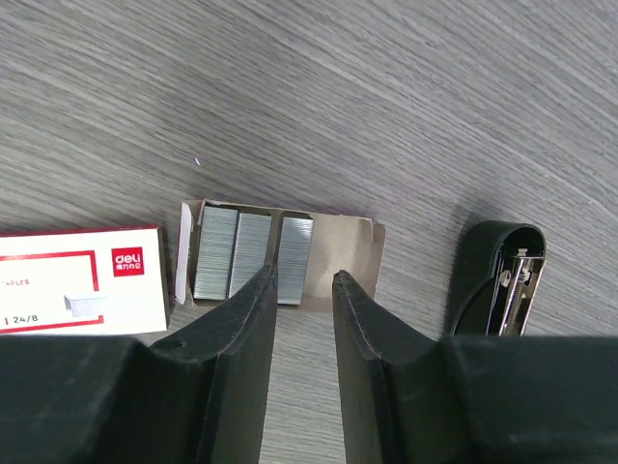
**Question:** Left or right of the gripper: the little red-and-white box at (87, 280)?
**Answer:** left

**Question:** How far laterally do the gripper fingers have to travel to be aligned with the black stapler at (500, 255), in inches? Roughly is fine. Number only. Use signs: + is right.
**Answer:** 3

